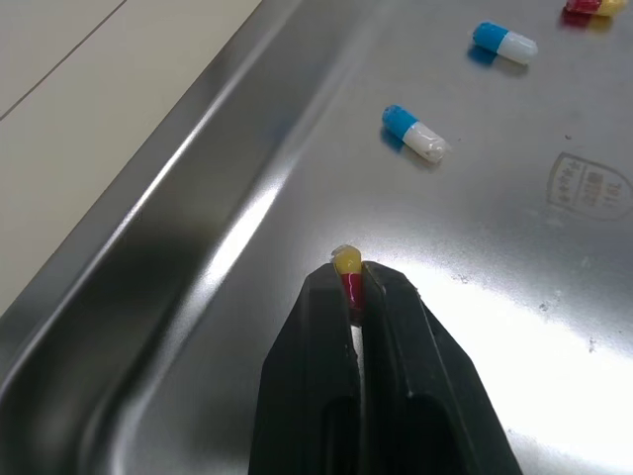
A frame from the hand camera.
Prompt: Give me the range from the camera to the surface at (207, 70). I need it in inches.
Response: 4.7

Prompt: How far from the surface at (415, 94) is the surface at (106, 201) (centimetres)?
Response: 10.1

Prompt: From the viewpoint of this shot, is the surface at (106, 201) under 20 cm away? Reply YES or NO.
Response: YES.

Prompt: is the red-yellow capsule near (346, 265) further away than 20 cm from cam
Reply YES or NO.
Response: NO.

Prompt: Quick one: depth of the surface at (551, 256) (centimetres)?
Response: 10.3

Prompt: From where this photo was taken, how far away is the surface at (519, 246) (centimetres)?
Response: 10.5

